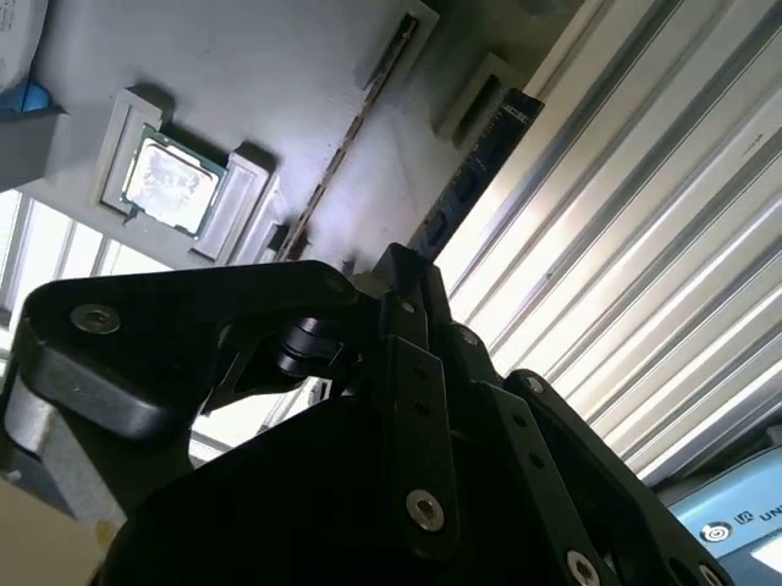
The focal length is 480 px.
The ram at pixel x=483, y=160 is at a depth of 14 centimeters.
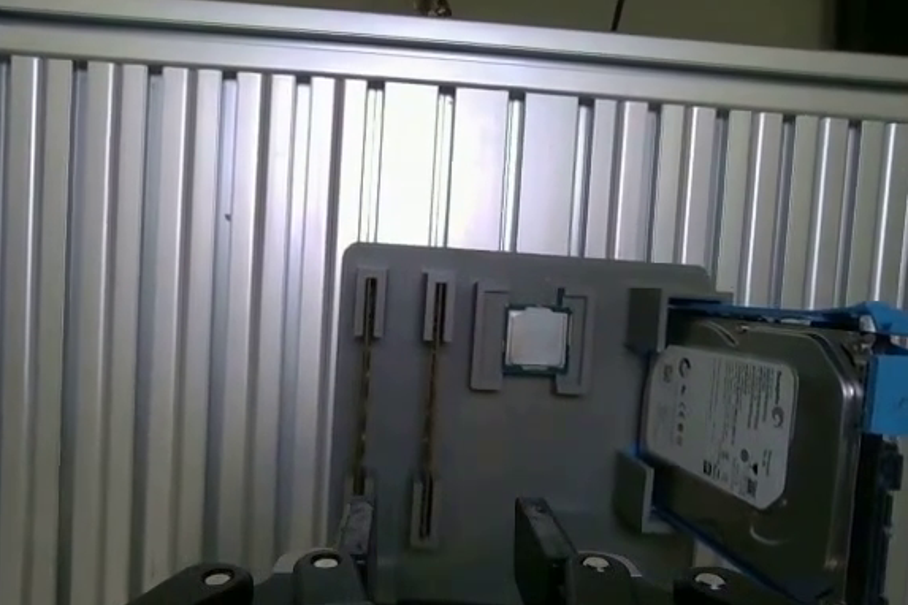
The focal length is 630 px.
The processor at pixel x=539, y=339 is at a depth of 33 centimeters.
